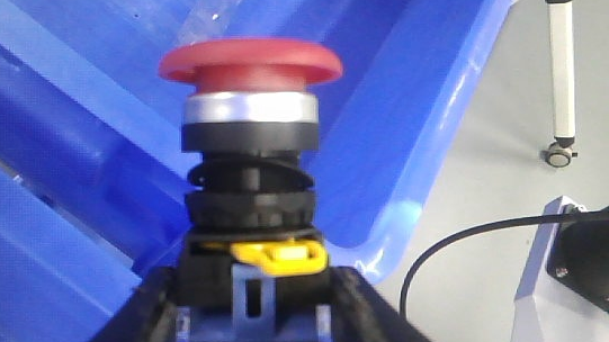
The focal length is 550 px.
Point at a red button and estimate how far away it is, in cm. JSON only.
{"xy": [251, 62], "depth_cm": 10.7}
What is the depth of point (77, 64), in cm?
21.6
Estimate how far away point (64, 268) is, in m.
0.184
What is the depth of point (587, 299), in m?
0.528
